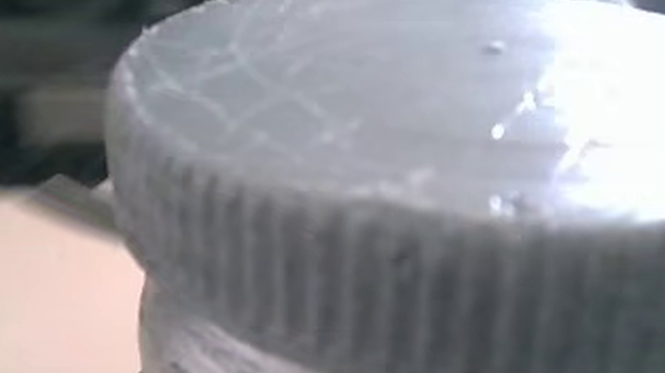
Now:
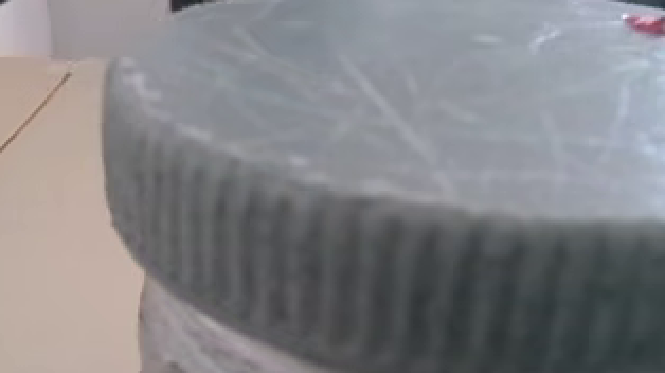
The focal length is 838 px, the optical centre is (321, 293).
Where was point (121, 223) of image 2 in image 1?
on the gripper
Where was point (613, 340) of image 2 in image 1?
on the gripper
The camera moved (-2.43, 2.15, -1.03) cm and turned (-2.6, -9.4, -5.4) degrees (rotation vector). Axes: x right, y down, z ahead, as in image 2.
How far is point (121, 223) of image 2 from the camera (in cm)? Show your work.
Match in image 1: it moves with the camera, so can't triangulate
Estimated depth ≈ 6.2 cm
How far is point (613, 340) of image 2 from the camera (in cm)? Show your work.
Match in image 1: it moves with the camera, so can't triangulate
Estimated depth ≈ 5.2 cm
